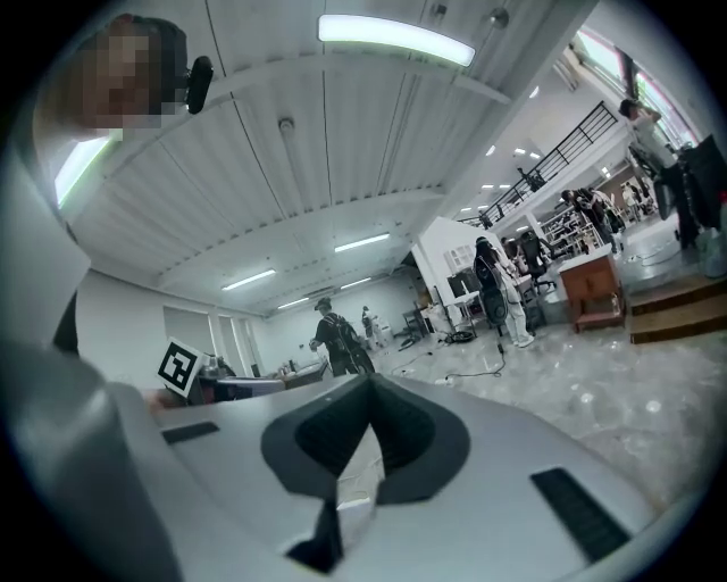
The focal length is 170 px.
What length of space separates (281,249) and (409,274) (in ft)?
11.687

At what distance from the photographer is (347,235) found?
355.6cm

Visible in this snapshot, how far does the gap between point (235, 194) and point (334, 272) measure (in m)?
3.395

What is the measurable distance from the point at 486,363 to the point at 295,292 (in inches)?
190.40

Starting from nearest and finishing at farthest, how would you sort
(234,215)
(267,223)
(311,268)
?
(234,215) → (267,223) → (311,268)

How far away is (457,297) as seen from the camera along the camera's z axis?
4.007m

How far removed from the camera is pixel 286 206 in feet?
7.062

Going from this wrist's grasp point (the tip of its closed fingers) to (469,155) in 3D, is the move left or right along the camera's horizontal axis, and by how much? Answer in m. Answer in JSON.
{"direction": "right", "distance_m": 1.580}

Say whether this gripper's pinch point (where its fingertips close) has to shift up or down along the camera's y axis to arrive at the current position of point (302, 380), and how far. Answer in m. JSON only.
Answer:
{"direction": "down", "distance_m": 1.019}

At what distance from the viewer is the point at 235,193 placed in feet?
5.147

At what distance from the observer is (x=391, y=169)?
7.216 feet

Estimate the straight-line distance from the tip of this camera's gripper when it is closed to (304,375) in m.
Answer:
2.070

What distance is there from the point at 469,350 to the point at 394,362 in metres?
1.637

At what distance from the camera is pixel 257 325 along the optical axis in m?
4.711

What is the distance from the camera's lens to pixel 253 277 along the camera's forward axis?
300.9cm

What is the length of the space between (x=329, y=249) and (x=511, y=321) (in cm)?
370.6

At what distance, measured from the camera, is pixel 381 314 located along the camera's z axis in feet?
15.758

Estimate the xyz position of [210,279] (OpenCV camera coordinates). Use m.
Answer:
(-3.299, -0.176, 2.812)

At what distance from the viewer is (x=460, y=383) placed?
1710 mm

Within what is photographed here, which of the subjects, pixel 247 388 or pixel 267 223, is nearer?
pixel 247 388

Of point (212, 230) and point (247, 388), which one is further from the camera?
point (212, 230)

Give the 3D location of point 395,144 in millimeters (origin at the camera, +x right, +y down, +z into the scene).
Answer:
(340, -1801, 1777)

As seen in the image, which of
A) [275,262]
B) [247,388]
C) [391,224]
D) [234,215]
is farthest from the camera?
[391,224]

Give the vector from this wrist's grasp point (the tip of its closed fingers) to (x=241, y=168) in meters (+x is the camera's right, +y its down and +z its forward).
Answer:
(-1.330, -1.299, 1.221)

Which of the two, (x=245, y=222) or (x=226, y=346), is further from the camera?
(x=226, y=346)

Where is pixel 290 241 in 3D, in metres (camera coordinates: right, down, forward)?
(-1.456, -0.851, 2.942)

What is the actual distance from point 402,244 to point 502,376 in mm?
3882
